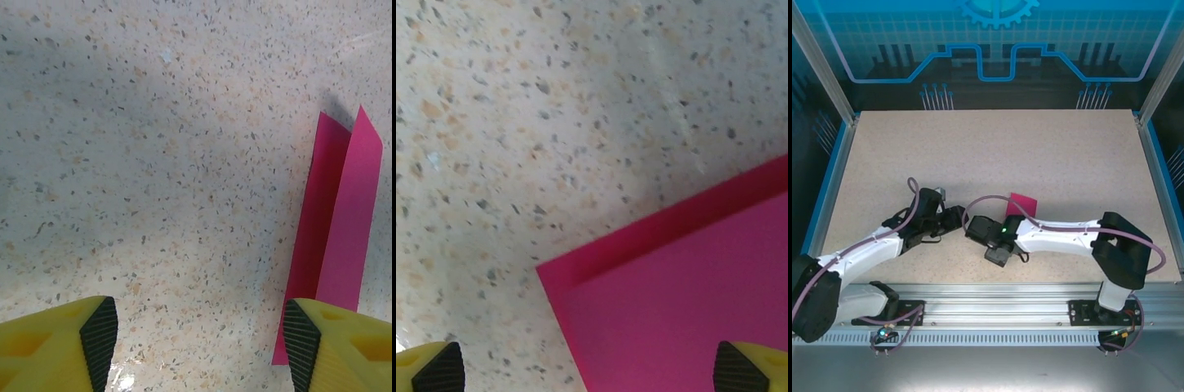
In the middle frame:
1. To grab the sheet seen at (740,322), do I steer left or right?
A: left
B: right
B
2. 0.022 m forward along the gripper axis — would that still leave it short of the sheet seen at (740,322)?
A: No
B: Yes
B
